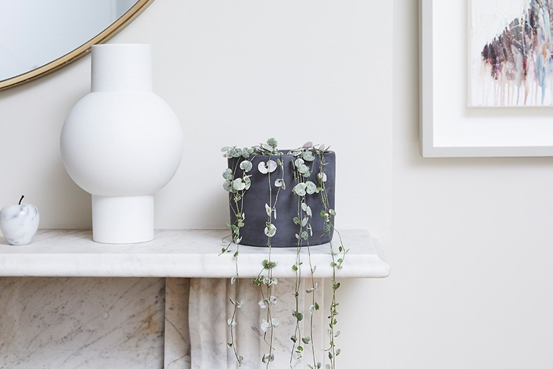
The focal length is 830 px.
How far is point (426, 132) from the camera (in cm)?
166.8
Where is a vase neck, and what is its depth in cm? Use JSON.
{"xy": [121, 67], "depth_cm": 143.5}
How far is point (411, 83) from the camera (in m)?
1.72
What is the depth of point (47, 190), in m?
1.62
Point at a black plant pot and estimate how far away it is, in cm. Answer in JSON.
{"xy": [282, 203], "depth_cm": 137.9}
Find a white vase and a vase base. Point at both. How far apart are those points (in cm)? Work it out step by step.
White vase: pixel (121, 143), depth ≈ 139.1 cm
Vase base: pixel (123, 219), depth ≈ 144.7 cm
Difference in the image plane ≈ 13.0 cm
Depth difference = 144.7 - 139.1 = 5.6 cm
Distance = √(difference in the image plane² + depth difference²) = √(13.0² + 5.6²) = 14.2 cm
